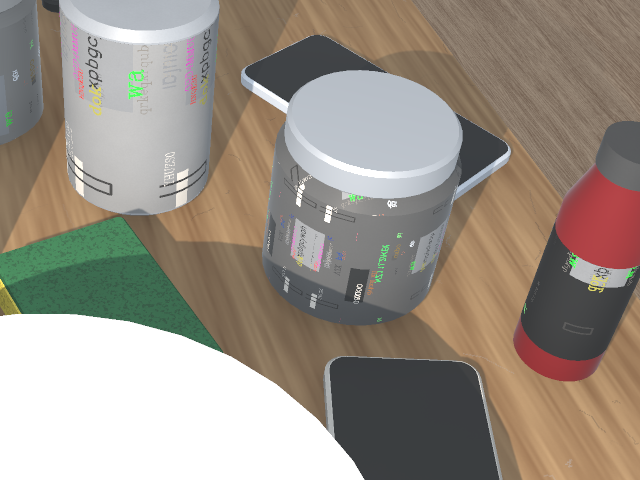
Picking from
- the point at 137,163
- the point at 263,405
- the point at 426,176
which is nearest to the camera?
the point at 263,405

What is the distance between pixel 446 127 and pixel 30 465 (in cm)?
22.5

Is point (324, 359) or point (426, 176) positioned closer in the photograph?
point (426, 176)

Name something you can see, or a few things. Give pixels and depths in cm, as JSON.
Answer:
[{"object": "jar", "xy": [360, 196], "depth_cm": 44.5}]

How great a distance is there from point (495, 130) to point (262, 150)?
0.146 meters

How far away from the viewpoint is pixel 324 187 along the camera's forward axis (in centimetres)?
44.8

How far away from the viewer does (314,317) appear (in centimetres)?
50.0

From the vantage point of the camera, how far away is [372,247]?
0.457 meters

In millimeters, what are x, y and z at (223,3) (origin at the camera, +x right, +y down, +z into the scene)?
(-65, -159, 702)

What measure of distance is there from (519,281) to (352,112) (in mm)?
138

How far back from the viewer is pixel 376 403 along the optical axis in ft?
1.494

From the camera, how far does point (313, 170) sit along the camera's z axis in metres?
0.446

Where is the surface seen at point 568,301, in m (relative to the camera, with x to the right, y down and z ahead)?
(0.109, 0.027, 0.458)

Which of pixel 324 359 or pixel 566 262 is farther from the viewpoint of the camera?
pixel 324 359

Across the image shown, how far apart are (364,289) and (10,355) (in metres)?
0.186

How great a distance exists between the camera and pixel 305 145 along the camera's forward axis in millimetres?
444

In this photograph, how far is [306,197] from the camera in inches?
17.77

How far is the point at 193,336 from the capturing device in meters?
0.443
